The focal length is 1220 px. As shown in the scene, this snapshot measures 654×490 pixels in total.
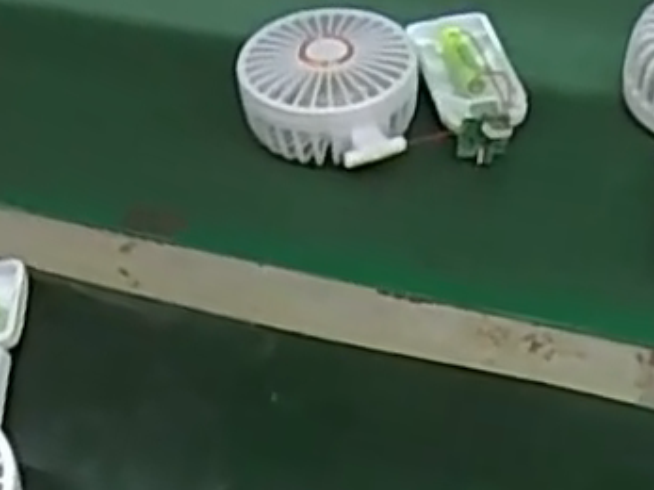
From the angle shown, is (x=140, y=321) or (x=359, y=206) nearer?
(x=140, y=321)

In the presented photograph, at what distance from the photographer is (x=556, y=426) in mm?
461

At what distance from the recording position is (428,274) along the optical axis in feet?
1.99

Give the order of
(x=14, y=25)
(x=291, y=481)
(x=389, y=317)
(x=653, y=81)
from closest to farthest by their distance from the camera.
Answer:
(x=291, y=481)
(x=389, y=317)
(x=653, y=81)
(x=14, y=25)

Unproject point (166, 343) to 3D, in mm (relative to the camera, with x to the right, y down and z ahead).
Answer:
(-67, 42, 517)

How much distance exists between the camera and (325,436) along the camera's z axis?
0.47 meters

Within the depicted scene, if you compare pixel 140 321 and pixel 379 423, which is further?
pixel 140 321

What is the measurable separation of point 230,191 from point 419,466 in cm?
21.5

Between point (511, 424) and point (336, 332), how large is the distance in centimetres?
8.7

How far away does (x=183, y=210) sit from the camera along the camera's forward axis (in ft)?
2.06

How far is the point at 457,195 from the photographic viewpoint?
1.971 ft

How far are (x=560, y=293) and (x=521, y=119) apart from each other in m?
0.09

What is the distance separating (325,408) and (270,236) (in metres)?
0.15

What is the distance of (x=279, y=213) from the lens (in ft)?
2.01

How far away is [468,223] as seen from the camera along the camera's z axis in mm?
602

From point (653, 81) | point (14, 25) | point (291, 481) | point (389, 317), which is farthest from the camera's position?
point (14, 25)

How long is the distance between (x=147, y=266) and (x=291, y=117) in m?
0.10

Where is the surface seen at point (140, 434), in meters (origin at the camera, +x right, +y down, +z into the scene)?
(-0.073, 0.074, 0.482)

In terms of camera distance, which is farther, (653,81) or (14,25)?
(14,25)

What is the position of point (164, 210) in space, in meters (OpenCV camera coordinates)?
(-0.083, -0.018, 0.629)

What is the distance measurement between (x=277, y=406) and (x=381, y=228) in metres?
0.15

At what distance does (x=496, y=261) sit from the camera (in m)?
0.61

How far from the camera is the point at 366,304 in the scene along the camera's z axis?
0.52 meters
